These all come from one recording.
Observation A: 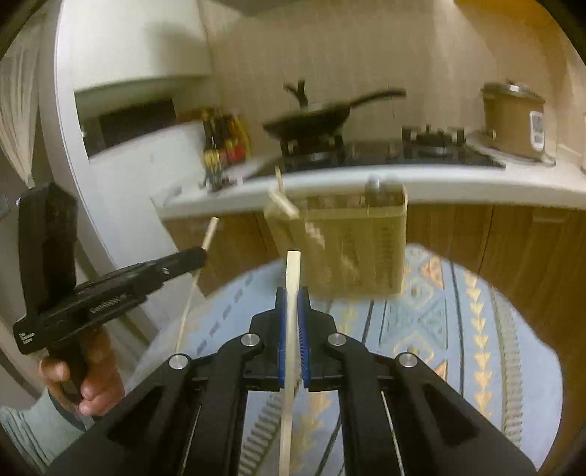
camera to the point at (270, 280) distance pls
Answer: 16.4 inches
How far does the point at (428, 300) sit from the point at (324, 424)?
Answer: 8.4 inches
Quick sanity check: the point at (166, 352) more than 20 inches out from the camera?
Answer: nope
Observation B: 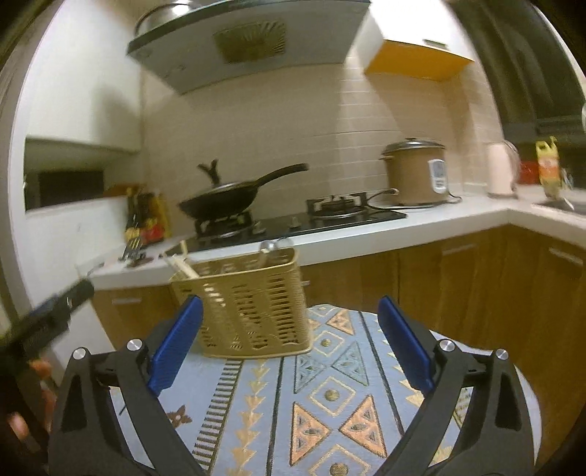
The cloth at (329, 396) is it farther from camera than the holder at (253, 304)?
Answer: nope
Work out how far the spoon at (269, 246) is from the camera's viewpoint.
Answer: 12.8 inches
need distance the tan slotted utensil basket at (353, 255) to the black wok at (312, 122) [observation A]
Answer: 18.8 inches
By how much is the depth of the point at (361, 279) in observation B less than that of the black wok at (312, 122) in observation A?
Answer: 3.2 inches
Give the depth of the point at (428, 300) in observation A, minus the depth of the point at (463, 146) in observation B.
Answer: -25.5 inches
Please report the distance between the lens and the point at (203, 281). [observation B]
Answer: 10.8 inches
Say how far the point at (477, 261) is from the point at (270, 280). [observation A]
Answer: 19.9 inches
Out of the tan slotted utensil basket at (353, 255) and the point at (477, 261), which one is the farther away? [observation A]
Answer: the point at (477, 261)
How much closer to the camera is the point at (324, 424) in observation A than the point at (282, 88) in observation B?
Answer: 29.4 inches
